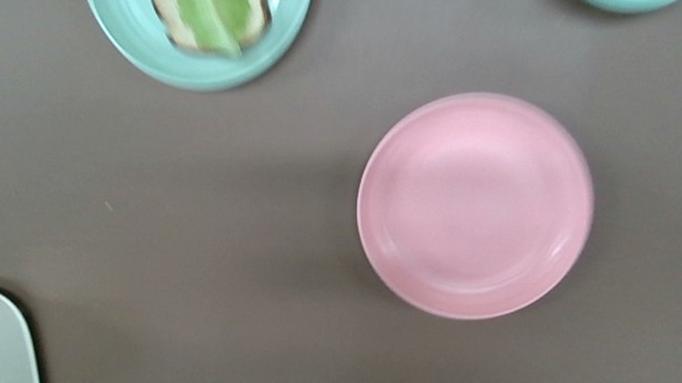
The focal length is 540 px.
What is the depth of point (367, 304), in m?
0.522
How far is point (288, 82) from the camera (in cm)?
48.1
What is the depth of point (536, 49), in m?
0.450
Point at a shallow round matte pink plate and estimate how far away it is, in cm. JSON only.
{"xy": [475, 200], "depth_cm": 48.2}
